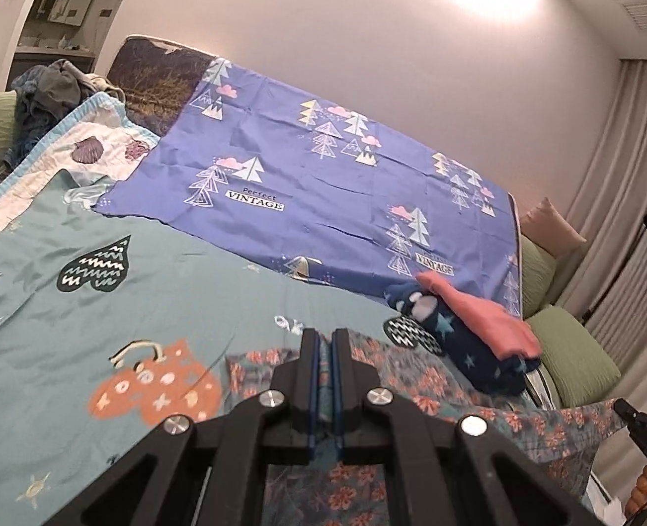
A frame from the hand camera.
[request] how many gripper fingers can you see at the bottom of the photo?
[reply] two fingers
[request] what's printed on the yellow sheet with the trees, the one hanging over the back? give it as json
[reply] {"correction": "the sheet with the trees is purple-blue, not yellow", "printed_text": "perfect vintage"}
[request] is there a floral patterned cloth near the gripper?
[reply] yes, there is
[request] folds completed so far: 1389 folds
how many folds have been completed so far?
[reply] 1389 folds have been completed so far.
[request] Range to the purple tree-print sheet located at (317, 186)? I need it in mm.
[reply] 969 millimeters
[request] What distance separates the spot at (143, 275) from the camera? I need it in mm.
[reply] 438 millimeters
